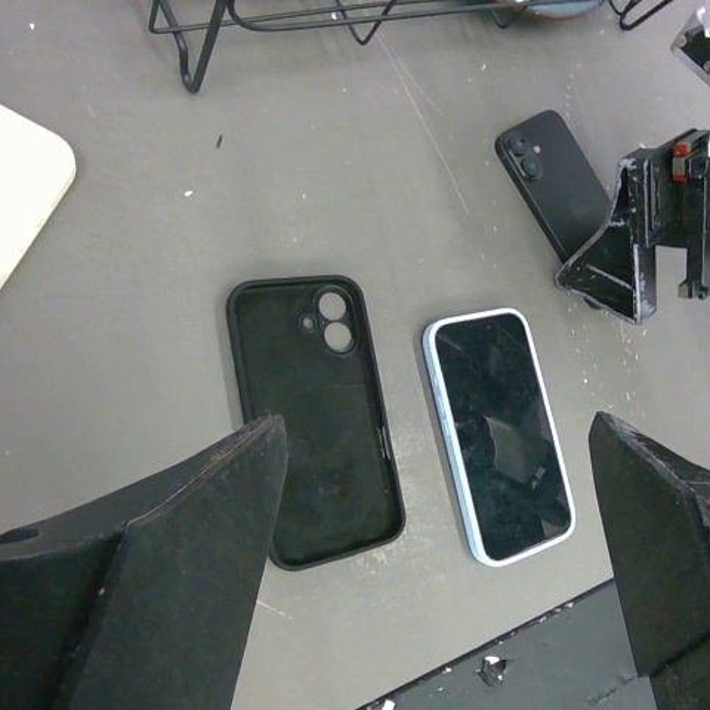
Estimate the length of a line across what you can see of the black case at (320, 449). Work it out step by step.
Physical size ≈ 15.3 cm
Endpoints: (289, 280), (341, 557)
Size in the image = √((341 − 289)² + (557 − 280)²) = 282 px
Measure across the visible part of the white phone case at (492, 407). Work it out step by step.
Physical size ≈ 15.2 cm
Endpoints: (470, 313), (529, 555)
Size in the image = √((529 − 470)² + (555 − 313)²) = 249 px
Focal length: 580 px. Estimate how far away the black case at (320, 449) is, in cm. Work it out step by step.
Distance from the camera = focal length × physical size ÷ size in the image = 580 × 15.3 ÷ 282 = 31.5 cm
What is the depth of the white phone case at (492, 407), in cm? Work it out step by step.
Distance from the camera = focal length × physical size ÷ size in the image = 580 × 15.2 ÷ 249 = 35.4 cm
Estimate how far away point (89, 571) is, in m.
0.066
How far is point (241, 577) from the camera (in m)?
0.115
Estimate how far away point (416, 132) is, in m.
0.382
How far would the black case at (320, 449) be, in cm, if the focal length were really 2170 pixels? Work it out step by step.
Distance from the camera = focal length × physical size ÷ size in the image = 2170 × 15.3 ÷ 282 = 117.7 cm
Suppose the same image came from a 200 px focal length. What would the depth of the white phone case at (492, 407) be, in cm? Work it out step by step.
Distance from the camera = focal length × physical size ÷ size in the image = 200 × 15.2 ÷ 249 = 12.2 cm
